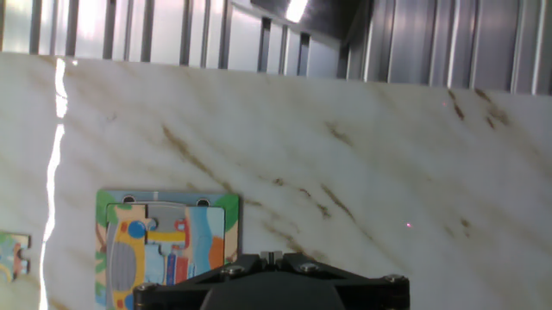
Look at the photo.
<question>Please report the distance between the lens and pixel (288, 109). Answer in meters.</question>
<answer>~0.388m.</answer>
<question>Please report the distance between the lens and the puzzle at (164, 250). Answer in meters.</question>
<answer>~0.397m.</answer>
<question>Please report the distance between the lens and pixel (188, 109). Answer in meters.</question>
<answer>~0.395m.</answer>
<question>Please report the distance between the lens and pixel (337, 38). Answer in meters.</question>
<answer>~0.373m.</answer>
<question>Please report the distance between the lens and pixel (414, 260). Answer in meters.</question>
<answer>~0.384m.</answer>
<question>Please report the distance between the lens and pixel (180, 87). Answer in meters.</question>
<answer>~0.395m.</answer>
